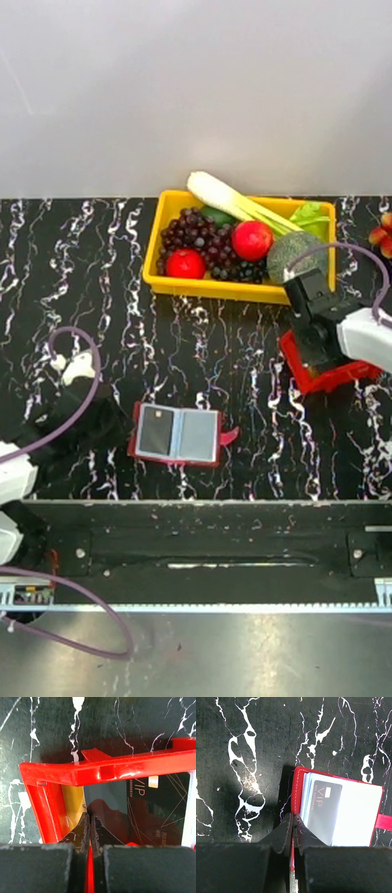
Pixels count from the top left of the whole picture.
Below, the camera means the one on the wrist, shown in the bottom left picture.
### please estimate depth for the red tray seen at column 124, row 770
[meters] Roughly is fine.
0.09 m.

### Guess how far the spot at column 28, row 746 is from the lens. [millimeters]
141 mm.

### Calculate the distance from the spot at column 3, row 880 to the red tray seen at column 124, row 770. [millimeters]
71 mm.

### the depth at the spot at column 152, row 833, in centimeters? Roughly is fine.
14 cm.

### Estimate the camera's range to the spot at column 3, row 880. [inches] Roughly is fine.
1 in.

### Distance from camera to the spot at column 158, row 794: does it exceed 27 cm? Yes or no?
No.

